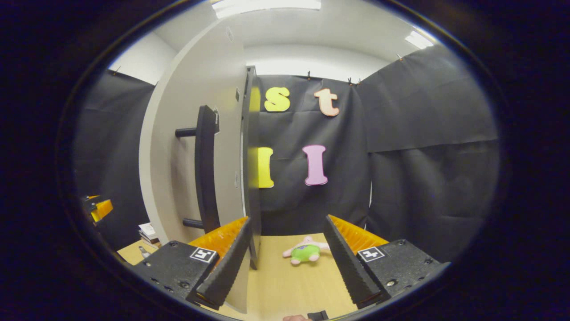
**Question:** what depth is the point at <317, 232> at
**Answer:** Around 92.5 centimeters.

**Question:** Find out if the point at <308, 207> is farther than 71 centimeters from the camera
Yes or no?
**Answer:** yes

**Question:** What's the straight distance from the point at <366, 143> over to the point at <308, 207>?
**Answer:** I'd say 66.0 centimeters.

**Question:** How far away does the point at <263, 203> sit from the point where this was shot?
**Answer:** Maybe 94.9 centimeters.

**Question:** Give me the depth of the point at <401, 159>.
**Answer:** 64.1 centimeters or so.

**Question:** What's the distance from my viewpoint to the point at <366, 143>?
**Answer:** Its depth is about 90.5 centimeters.

